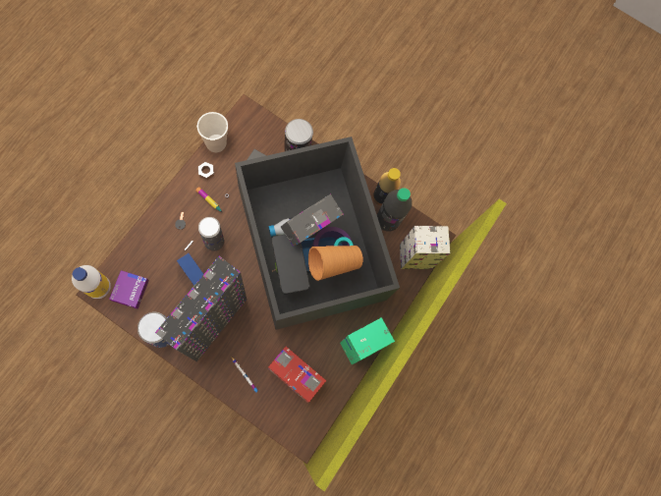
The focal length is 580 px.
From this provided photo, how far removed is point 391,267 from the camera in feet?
4.487

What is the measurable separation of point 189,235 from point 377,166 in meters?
1.010

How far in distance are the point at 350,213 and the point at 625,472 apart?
1428 mm

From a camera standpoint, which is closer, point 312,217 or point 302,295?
point 312,217

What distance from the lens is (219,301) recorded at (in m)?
1.184

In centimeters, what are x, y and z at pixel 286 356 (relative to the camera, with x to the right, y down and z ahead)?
(-10.6, 26.0, 138.2)

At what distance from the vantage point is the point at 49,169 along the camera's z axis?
2.164 meters

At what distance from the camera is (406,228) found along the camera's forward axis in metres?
1.579

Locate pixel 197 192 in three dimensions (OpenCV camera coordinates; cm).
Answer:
(-35.7, -15.1, 153.7)

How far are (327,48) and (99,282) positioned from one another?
1501 mm

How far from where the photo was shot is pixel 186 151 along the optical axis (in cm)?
223.7

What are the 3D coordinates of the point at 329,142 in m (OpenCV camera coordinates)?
(-0.003, -0.263, 1.438)

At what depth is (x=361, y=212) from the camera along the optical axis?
4.890ft

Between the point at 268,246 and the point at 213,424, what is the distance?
2.643 ft

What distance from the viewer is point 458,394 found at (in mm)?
2093

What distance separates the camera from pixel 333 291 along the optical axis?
4.952 feet

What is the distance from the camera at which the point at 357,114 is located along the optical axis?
2352 millimetres

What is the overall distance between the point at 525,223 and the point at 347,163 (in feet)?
3.524

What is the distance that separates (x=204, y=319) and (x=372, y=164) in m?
1.296
